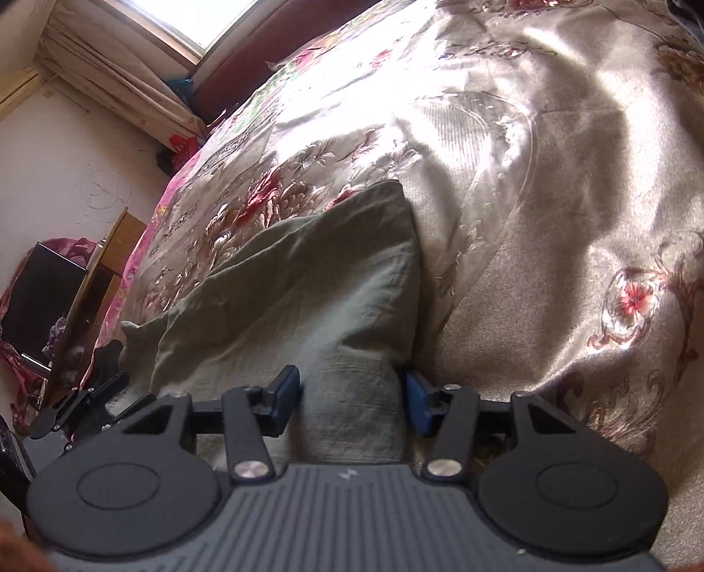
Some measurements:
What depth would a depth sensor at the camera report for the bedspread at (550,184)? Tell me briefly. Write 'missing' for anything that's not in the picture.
Close to 13.3 cm.
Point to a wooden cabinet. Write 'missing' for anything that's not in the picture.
(100,272)
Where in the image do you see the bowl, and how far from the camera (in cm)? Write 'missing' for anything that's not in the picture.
missing
